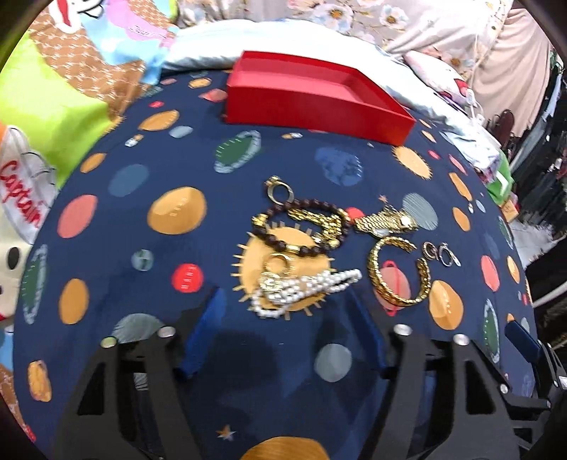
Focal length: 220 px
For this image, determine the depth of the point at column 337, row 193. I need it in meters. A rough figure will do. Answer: I'd say 0.19 m.
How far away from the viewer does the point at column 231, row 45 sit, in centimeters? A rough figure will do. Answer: Somewhere near 36 cm.
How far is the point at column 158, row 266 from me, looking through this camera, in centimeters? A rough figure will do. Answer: Looks like 12 cm.
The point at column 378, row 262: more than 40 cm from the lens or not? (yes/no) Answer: No.
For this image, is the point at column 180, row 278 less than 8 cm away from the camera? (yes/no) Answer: No.
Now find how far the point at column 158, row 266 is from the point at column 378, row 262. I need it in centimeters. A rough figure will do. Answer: About 16 cm apart.
